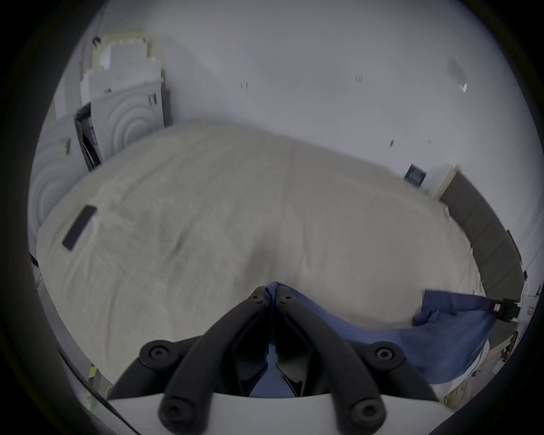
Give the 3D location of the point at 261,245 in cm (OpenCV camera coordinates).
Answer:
(-2.3, 5.7, 32.8)

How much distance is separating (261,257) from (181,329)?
0.200 meters

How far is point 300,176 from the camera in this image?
0.546 metres

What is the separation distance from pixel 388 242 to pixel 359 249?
5.30 inches

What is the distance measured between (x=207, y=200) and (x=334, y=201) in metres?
0.373

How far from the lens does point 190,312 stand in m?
0.215

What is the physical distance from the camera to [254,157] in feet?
1.933

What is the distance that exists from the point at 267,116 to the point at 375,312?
107.7cm

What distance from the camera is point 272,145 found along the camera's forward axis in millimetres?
720

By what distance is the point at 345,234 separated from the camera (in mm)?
391

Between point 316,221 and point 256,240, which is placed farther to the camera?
point 316,221

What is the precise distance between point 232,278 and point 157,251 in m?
0.169

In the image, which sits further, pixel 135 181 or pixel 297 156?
pixel 297 156

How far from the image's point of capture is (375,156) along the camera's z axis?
870mm

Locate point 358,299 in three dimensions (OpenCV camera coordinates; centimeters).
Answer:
(17.8, 16.9, 27.4)

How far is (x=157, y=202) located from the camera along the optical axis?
35.1cm

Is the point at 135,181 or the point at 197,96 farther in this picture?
the point at 197,96

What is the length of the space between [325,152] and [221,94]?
30.33 inches

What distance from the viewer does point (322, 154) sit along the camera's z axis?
2.473 ft

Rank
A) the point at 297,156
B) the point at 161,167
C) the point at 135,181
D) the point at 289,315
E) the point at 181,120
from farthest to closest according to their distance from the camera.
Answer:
1. the point at 181,120
2. the point at 297,156
3. the point at 161,167
4. the point at 135,181
5. the point at 289,315

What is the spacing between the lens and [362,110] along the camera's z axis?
2.319 ft

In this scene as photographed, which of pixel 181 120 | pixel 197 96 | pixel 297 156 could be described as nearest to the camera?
pixel 297 156

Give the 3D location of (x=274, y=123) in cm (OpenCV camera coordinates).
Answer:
(1.3, -60.1, 90.5)
